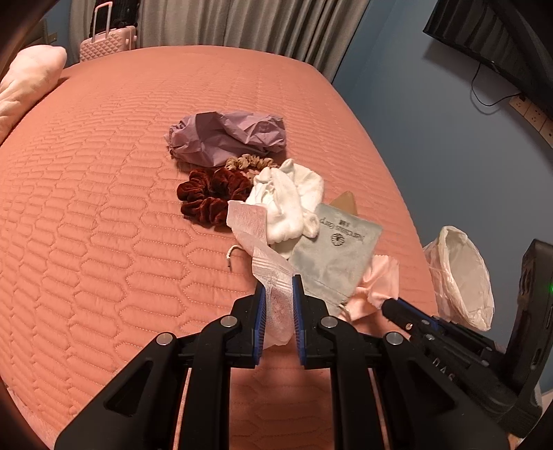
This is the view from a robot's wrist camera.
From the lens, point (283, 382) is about 15.6 cm away.
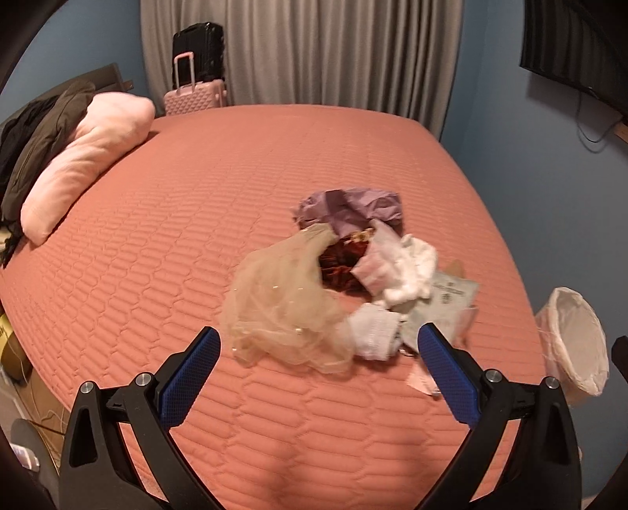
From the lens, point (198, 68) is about 110.7 cm away.
